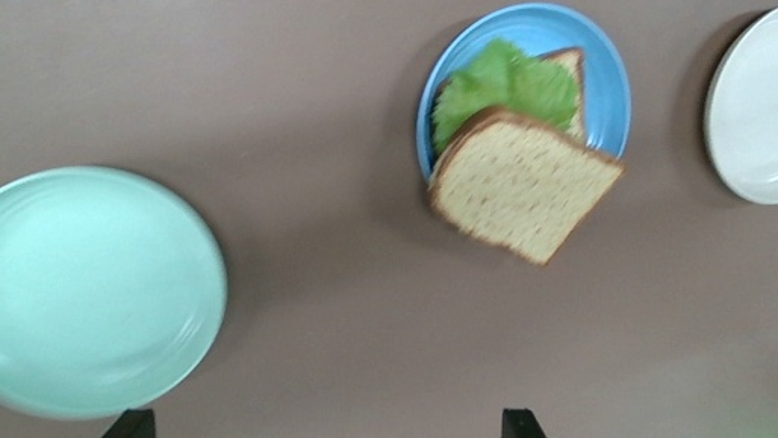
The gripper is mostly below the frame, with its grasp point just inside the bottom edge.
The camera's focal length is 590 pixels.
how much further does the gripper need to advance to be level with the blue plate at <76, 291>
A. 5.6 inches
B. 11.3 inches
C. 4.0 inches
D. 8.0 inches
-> B
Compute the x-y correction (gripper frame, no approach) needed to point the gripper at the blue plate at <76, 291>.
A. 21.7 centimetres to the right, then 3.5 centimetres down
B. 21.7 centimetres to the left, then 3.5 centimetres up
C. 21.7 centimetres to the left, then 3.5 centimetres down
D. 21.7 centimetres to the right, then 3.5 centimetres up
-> C
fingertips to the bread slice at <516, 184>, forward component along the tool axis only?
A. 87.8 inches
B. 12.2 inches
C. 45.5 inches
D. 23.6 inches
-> B
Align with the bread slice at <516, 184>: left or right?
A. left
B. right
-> B
